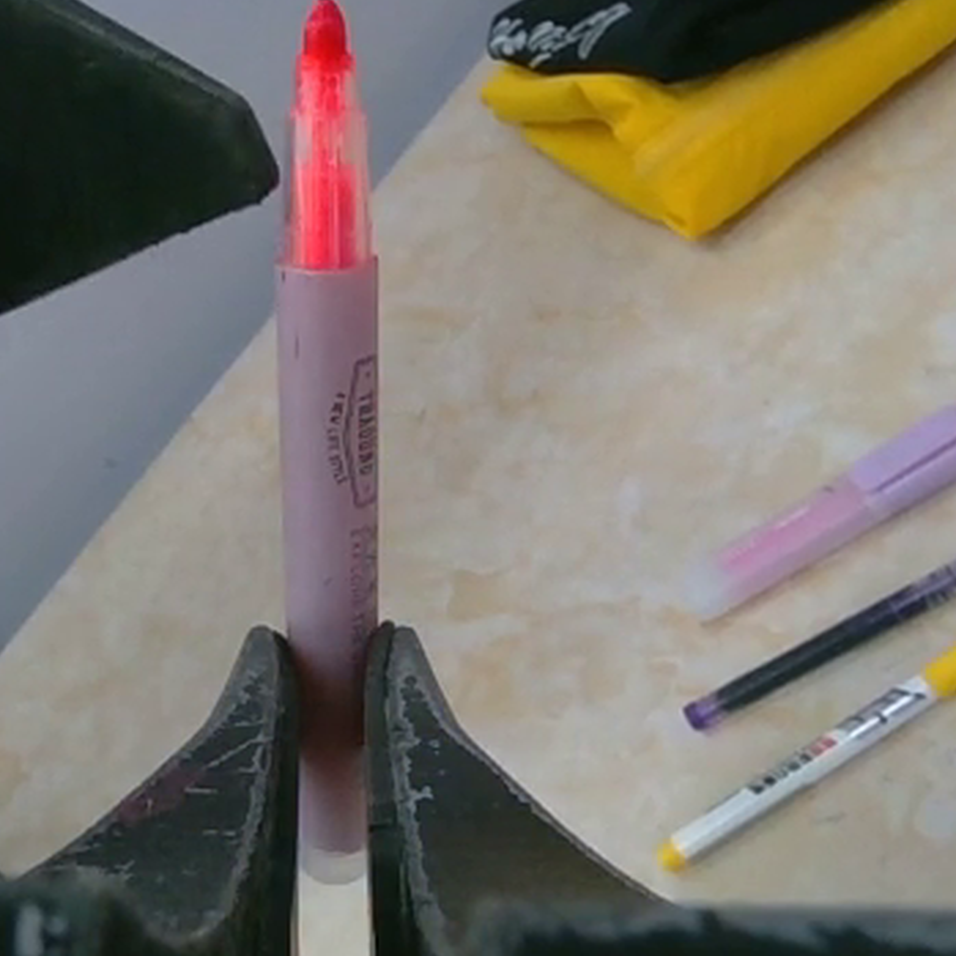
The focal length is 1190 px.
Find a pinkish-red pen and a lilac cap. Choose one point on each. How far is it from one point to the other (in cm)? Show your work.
Pinkish-red pen: at (324, 297), depth ≈ 12.2 cm
Lilac cap: at (946, 447), depth ≈ 39.6 cm
Difference in the image plane ≈ 19.6 cm
Depth difference = 39.6 − 12.2 = 27.4 cm
Distance = √(difference in the image plane² + depth difference²) = √(19.6² + 27.4²) = 33.7 cm
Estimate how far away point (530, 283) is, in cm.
63.4
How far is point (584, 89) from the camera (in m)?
0.565
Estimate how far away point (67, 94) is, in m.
0.162
